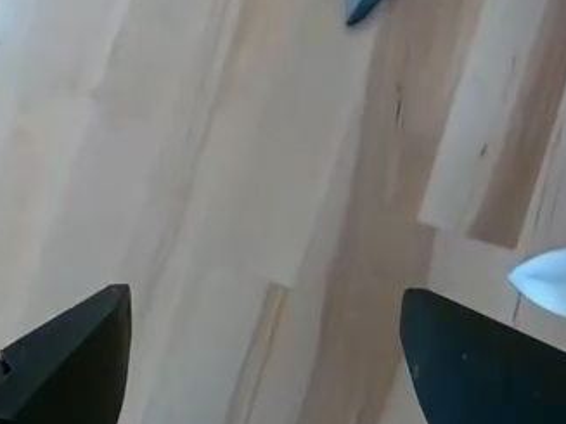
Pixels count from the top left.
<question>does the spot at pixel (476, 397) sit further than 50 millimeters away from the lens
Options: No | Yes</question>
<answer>Yes</answer>
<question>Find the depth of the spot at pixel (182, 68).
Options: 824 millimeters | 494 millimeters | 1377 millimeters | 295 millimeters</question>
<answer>295 millimeters</answer>
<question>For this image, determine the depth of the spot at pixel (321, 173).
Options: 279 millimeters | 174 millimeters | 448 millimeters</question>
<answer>279 millimeters</answer>
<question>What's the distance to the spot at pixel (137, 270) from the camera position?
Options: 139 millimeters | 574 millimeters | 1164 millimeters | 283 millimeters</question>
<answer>283 millimeters</answer>
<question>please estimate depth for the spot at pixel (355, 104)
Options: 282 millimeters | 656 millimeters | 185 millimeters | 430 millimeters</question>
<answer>282 millimeters</answer>
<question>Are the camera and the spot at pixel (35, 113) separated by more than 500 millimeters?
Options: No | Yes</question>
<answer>No</answer>
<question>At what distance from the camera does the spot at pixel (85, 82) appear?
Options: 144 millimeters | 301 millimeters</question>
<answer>301 millimeters</answer>
